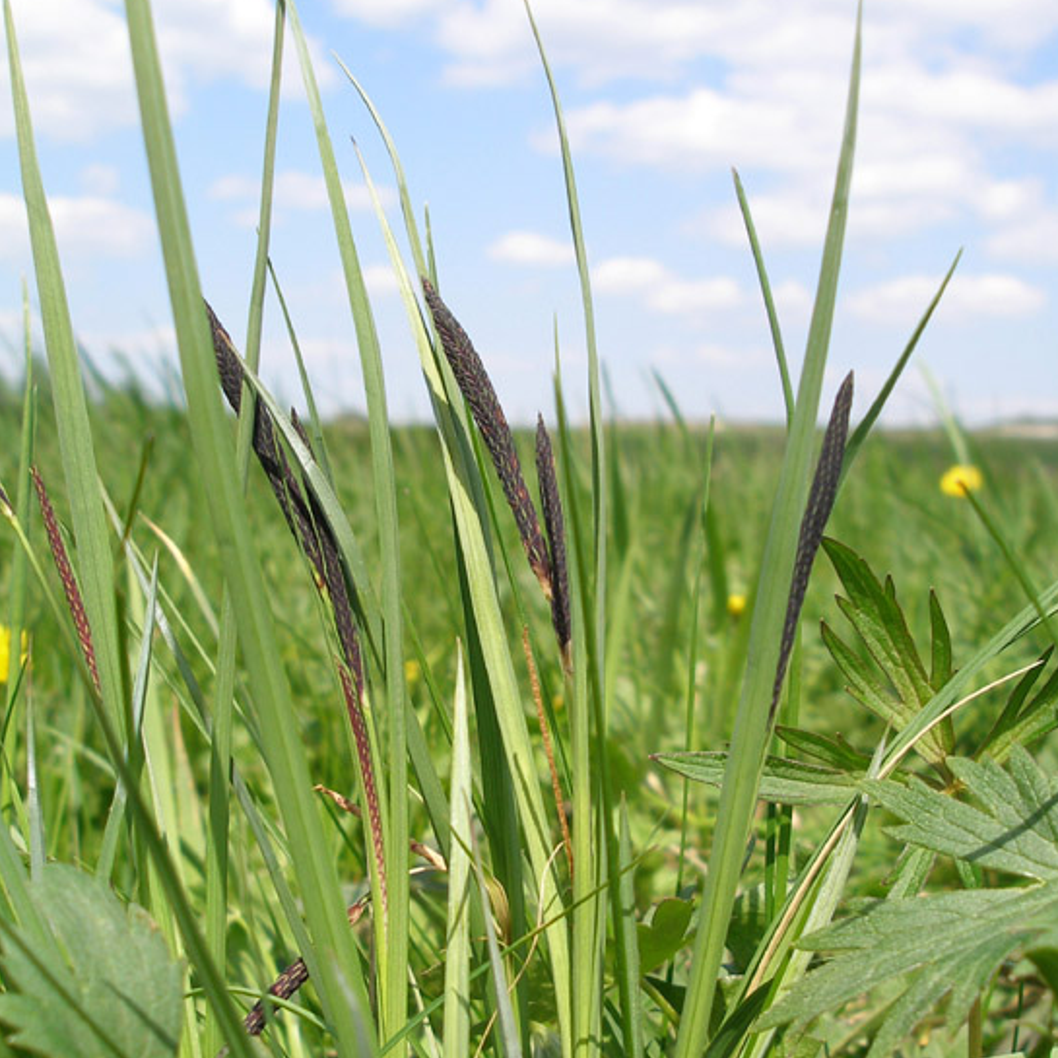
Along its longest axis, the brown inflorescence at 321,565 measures 2.7 inches.
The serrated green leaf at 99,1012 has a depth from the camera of 5.7 inches.
